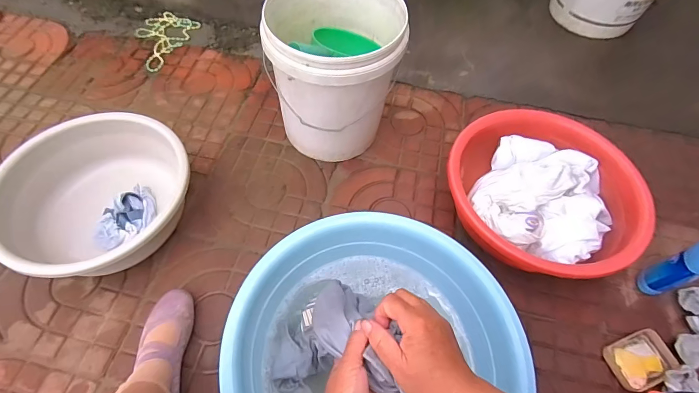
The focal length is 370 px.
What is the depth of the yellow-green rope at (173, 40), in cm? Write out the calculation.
Endpoints: (197, 21), (148, 72)
Real size ≈ 21.1 cm
Size in the image = √((197 - 148)² + (72 - 21)²) = 71 px
Distance from the camera = focal length × real size / size in the image = 370 × 21.1 / 71 = 110.0 cm
